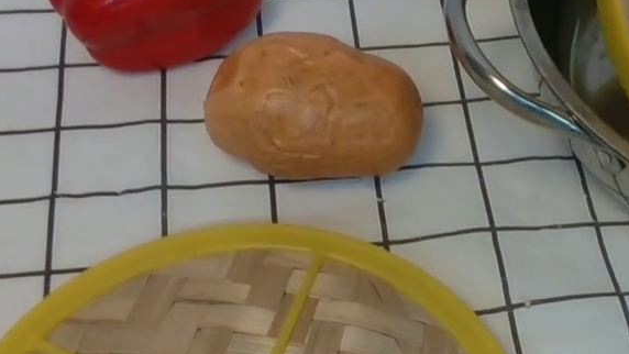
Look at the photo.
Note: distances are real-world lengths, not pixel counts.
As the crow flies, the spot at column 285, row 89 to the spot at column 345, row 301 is 9.0 cm.
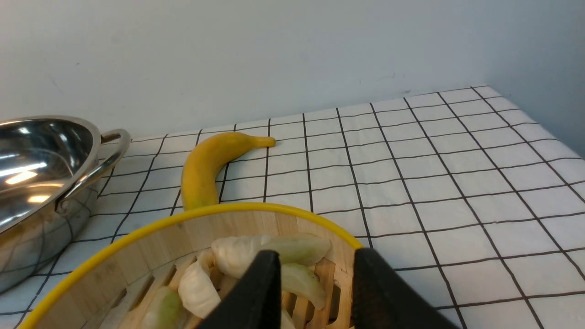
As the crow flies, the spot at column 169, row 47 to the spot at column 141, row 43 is 3.4 cm.
